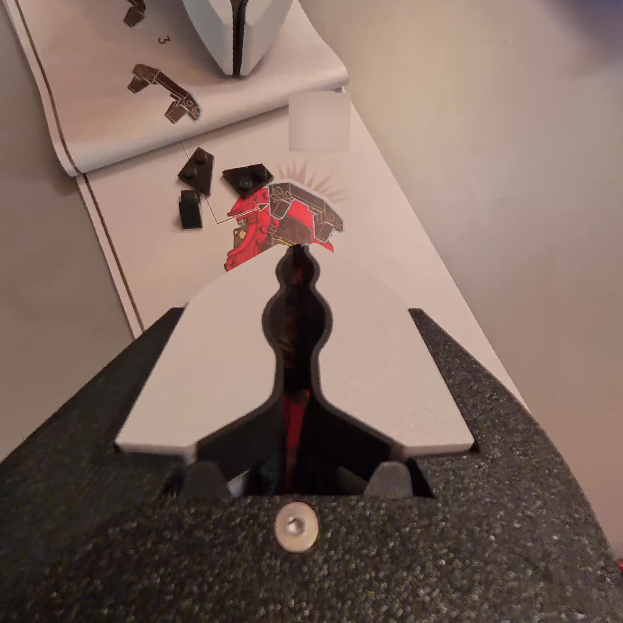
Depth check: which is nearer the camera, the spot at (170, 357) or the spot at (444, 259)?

the spot at (170, 357)

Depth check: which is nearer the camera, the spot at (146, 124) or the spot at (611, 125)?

the spot at (146, 124)

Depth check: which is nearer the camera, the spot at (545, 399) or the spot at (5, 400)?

the spot at (5, 400)

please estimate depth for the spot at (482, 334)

0.16 meters

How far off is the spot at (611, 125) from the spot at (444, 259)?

0.12 meters

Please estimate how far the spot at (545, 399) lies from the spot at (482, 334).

0.03 meters

